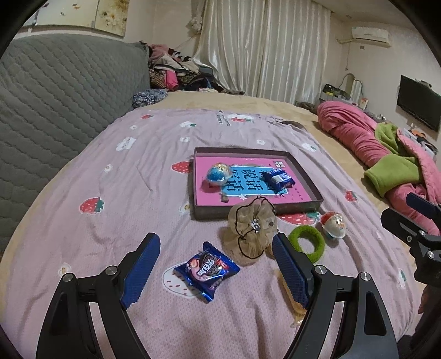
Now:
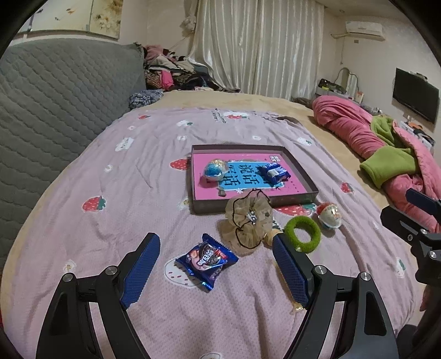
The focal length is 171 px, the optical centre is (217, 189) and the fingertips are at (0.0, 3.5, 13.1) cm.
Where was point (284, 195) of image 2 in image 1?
[288, 203]
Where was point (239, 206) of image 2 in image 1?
[243, 213]
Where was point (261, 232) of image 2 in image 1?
[264, 241]
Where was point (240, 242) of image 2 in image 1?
[242, 251]
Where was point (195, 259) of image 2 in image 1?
[195, 269]
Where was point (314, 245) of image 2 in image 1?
[318, 256]
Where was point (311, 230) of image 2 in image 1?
[315, 240]
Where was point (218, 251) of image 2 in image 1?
[219, 260]
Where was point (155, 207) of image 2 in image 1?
[155, 211]
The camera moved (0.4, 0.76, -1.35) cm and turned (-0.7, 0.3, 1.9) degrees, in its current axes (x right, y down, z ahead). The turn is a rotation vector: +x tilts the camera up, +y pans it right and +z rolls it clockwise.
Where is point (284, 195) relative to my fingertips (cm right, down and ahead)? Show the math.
Same point in image 1: (288, 203)
Lens distortion: small
With the camera's turn undone = (288, 203) rotated by (0.7, -0.3, -1.9) degrees = (287, 199)
Parallax in y = 199 − 195 = 4 px, too small to triangulate
Depth by eye ≈ 35.5 cm
Right of the camera ≈ 14.7 cm
Down from the camera ≈ 1.4 cm
Offset = (right, down, depth) − fingertips = (14.7, 1.4, 35.5) − (0.0, 3.5, 13.1) = (14.7, -2.1, 22.4) cm
If I closed now, would that point be between the fingertips? no
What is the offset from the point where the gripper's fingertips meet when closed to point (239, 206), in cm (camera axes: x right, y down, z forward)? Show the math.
Same point in image 1: (243, 213)
Lens distortion: small
With the camera's turn undone = (243, 213) rotated by (0.7, -0.3, -1.9) degrees = (243, 210)
Parallax in x = 243 − 239 = 4 px, too small to triangulate
Depth by eye ≈ 30.0 cm
Right of the camera = (x − centre x) × depth / focal length = (239 − 217) × 30.0 / 171 = 3.9 cm
Down from the camera = (y − centre y) × depth / focal length = (206 − 189) × 30.0 / 171 = 3.0 cm
Offset = (right, down, depth) − fingertips = (3.9, 3.0, 30.0) − (0.0, 3.5, 13.1) = (3.9, -0.5, 16.9) cm
If I closed now, would that point be between the fingertips? no
